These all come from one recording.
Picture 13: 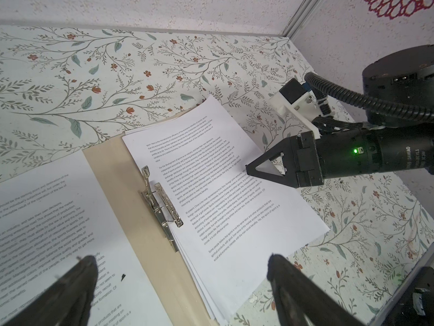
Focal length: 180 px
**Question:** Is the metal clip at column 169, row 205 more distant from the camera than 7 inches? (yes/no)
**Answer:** yes

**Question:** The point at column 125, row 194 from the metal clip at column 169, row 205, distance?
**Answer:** 2.8 inches

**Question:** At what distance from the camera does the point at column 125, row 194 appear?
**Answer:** 10.2 inches

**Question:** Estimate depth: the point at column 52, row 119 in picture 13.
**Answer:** 10.2 inches

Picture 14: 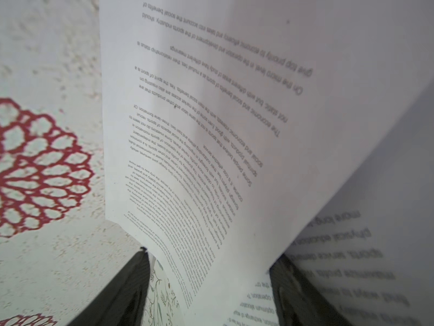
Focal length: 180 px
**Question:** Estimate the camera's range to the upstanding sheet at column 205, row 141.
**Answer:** 5.4 inches

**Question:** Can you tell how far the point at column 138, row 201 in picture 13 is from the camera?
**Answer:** 10.4 inches

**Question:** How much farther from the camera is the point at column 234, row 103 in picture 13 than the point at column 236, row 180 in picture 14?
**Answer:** 13.4 inches

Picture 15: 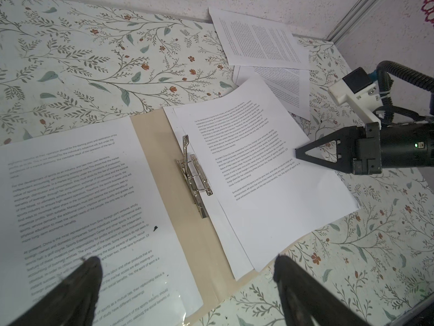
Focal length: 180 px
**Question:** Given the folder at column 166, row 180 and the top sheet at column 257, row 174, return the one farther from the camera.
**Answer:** the top sheet

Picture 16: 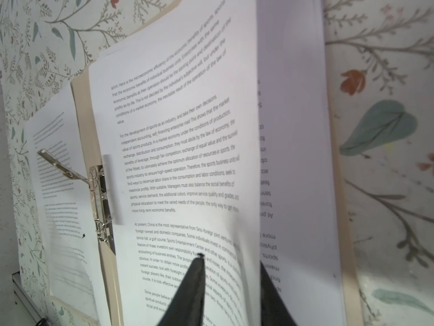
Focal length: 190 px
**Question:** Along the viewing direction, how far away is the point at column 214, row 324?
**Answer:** 6.0 inches

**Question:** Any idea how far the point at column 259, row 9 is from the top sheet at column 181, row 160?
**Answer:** 4.3 inches

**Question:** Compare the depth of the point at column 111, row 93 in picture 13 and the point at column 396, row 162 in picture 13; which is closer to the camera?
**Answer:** the point at column 396, row 162 in picture 13

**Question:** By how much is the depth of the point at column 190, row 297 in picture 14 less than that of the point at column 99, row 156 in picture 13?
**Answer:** 2.6 inches

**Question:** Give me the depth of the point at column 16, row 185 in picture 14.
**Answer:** 7.3 inches

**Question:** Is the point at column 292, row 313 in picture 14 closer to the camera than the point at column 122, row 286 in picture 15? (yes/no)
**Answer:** yes

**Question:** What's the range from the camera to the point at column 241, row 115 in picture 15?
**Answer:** 16.4 inches

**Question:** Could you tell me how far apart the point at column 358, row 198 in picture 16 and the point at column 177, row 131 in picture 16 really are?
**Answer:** 5.0 inches

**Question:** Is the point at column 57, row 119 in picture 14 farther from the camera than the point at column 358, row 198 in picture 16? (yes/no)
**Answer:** yes

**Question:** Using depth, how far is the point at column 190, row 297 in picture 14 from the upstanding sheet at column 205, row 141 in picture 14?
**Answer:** 6.5 inches

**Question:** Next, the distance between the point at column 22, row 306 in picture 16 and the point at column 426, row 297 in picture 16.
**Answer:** 30.4 inches

